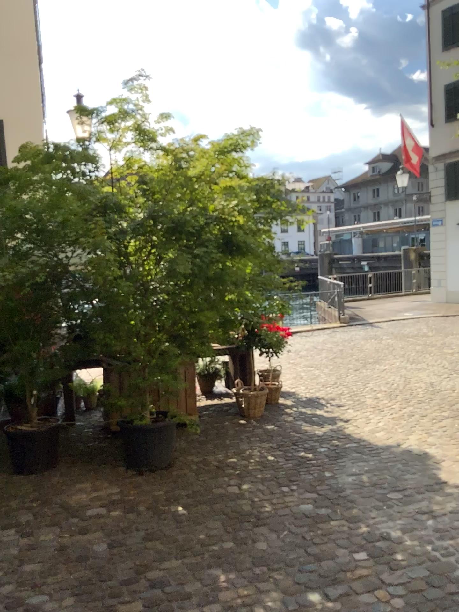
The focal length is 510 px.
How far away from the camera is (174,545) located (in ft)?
9.82

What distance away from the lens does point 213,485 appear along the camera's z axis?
387cm

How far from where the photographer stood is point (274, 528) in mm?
3141

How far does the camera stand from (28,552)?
2961mm

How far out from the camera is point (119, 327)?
4.12 m

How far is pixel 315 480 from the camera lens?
12.7ft

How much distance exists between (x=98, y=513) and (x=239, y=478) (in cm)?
111

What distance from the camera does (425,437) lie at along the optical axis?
475 centimetres

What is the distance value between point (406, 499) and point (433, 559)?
2.47 feet

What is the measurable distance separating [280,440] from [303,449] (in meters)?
0.36

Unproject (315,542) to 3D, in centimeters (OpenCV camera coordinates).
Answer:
(49, 138, 294)

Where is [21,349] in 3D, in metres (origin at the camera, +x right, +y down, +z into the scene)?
(-1.73, 0.37, 4.22)

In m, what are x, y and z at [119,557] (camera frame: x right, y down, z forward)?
(-0.63, 1.43, 2.88)

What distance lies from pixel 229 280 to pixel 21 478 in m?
2.37

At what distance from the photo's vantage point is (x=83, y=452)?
485 centimetres

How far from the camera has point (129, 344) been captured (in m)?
4.23

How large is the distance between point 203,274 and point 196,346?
0.71 meters
